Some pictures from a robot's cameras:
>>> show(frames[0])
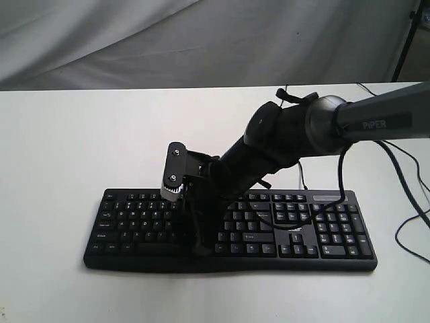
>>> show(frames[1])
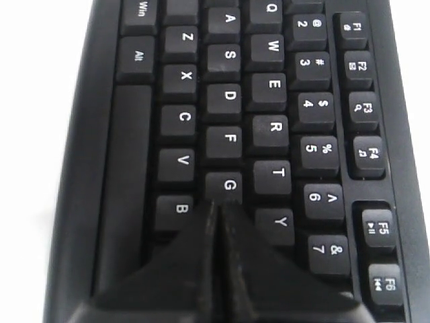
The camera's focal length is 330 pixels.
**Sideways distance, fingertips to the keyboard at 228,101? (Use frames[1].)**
Right by 5mm.

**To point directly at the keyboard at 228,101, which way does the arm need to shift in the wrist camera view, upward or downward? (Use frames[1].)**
Up.

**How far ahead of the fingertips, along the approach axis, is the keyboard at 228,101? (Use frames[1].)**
36mm.

